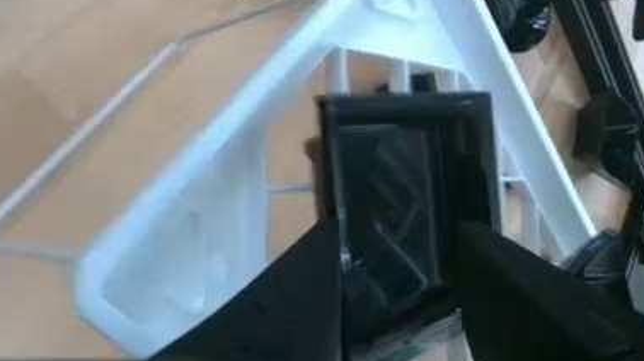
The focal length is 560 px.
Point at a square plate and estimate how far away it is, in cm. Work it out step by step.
Location: (394, 230)
Edges: (400, 92), (420, 350)
Apparent span = sqrt((420 - 400)**2 + (350 - 92)**2) = 259 px
Physical span ~ 6.1 cm
Distance from the camera = focal length * physical span / apparent span = 560 * 6.1 / 259 = 13.2 cm
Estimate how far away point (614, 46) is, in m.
0.600
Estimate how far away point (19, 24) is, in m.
0.219
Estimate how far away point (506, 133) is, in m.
0.197
